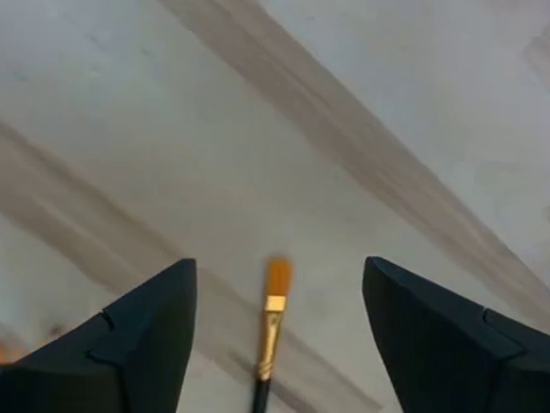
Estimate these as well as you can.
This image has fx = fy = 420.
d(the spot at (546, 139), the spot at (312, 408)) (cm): 12
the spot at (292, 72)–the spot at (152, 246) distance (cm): 7
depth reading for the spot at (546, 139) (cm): 14
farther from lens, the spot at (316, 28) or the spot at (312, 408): spot at (312, 408)
